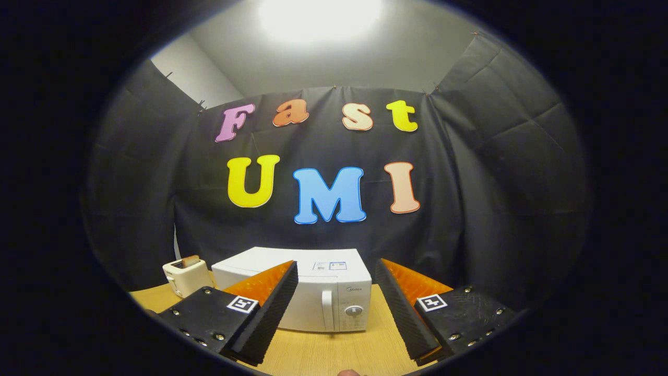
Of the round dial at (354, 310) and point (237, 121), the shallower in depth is the round dial at (354, 310).
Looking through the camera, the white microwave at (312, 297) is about 30 centimetres away.
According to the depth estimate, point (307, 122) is 89 centimetres from the camera.
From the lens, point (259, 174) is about 83 centimetres away.
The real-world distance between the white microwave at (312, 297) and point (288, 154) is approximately 77 centimetres.
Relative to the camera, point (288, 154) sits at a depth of 86 centimetres.
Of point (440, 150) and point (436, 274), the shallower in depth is point (436, 274).
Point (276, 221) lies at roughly 79 centimetres from the camera.
